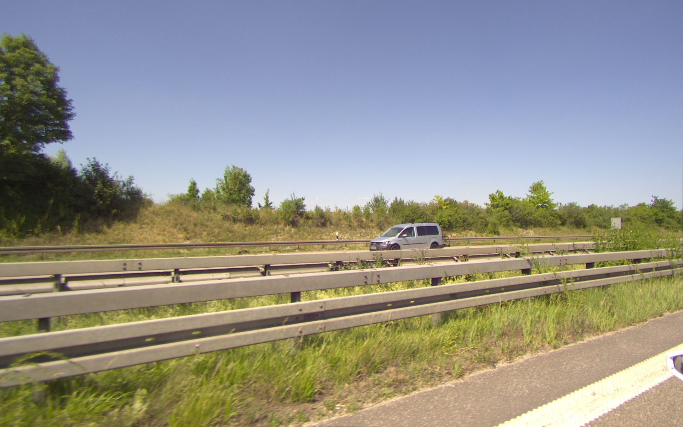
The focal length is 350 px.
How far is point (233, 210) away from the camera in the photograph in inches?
1196

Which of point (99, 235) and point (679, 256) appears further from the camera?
point (99, 235)

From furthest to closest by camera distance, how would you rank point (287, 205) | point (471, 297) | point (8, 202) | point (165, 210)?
point (287, 205) → point (165, 210) → point (8, 202) → point (471, 297)

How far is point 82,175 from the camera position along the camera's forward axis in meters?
26.2

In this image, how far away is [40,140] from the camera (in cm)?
2103

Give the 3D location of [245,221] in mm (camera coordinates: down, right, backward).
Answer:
(487, -8604, -30709)

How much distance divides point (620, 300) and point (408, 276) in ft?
12.2

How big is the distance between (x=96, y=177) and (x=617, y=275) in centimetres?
2774

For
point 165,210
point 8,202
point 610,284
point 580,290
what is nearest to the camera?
point 580,290

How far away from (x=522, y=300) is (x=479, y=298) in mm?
1196

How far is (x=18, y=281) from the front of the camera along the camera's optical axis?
173 inches

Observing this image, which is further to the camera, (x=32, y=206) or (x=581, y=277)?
(x=32, y=206)

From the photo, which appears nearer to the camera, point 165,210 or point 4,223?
point 4,223

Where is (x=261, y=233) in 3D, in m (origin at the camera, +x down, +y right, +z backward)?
(1.46, -7.06, -29.82)

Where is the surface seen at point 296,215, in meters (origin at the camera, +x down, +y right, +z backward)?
(-0.06, -4.51, -33.06)

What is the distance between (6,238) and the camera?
19.1 m

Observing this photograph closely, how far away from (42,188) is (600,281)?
96.5ft

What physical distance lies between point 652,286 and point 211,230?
2655 cm

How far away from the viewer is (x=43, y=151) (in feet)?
70.3

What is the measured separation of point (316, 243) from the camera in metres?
25.9

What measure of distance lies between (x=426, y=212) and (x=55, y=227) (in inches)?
1360

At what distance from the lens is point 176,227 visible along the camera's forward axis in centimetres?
2602

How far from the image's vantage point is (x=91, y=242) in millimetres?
21329
